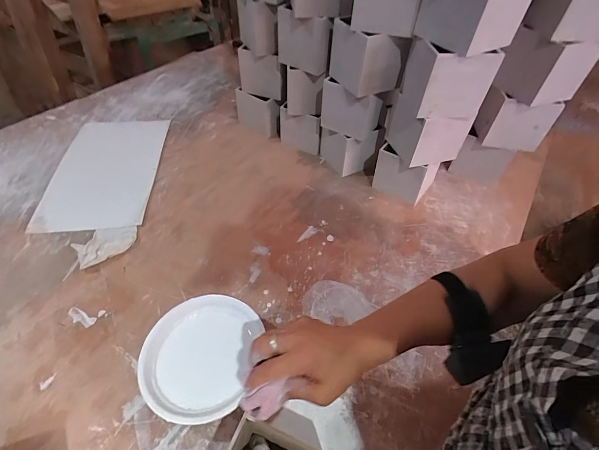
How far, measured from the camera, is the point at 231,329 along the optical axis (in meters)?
0.49

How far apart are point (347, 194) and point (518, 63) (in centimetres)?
39.3

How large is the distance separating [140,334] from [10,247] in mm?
356

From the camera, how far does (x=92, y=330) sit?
528 millimetres

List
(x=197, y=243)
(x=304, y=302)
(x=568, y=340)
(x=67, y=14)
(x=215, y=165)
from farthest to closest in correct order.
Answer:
(x=67, y=14) > (x=215, y=165) > (x=197, y=243) > (x=304, y=302) > (x=568, y=340)

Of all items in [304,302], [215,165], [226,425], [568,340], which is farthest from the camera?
[215,165]

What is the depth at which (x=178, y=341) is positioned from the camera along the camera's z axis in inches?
18.74

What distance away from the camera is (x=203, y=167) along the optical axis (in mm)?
786

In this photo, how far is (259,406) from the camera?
12.54 inches

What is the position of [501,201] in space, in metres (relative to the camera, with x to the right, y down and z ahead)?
(0.466, -0.055, 0.744)

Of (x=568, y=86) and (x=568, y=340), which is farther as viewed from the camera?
(x=568, y=86)

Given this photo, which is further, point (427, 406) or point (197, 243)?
point (197, 243)

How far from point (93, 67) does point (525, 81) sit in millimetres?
1709

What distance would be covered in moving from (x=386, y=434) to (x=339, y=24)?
67.4 cm

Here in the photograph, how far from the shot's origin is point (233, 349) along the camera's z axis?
1.558ft

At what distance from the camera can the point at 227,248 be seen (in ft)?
2.13

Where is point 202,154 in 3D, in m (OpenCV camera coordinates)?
(-0.251, -0.183, 0.832)

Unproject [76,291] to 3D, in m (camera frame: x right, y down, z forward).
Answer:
(-0.396, 0.119, 0.574)

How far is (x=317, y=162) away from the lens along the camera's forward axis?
0.83m

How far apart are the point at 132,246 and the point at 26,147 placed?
0.49m

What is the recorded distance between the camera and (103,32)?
54.78 inches

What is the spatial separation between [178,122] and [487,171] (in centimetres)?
84.5

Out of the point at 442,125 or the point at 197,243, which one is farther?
the point at 197,243
